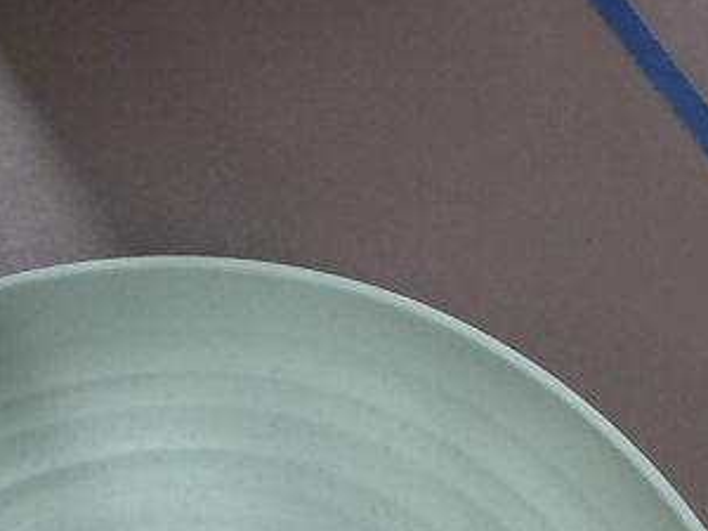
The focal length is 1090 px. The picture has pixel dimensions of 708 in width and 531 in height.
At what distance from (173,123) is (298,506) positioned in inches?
3.96

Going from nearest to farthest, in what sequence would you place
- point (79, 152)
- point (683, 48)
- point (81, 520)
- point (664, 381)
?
1. point (81, 520)
2. point (664, 381)
3. point (79, 152)
4. point (683, 48)

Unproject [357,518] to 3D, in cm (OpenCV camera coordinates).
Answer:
(0.1, 5.1, 22.0)

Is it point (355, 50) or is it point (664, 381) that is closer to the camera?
point (664, 381)

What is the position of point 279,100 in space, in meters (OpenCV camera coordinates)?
(-0.018, -0.041, 0.274)

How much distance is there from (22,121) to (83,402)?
8.0 cm

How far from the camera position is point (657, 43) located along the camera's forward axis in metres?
0.288

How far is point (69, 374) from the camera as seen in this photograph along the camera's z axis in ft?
0.727

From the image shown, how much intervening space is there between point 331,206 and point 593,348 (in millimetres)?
70

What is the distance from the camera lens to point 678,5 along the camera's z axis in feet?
0.968

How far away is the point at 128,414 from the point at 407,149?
0.307ft

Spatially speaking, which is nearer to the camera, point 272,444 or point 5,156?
point 272,444

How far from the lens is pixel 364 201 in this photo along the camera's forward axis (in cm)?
26.2

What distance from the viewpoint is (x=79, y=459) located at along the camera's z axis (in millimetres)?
222

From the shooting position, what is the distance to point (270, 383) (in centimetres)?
22.5

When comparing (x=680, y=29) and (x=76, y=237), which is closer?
(x=76, y=237)

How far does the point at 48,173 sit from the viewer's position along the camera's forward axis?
0.261m

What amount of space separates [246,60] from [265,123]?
0.020 metres

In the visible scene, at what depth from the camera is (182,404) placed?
0.738ft

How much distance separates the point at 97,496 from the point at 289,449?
0.038m

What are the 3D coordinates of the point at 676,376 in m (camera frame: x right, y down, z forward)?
(0.074, 0.026, 0.244)

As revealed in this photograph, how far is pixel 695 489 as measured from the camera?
232 mm

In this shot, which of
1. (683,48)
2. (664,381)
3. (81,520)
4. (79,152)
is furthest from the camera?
(683,48)
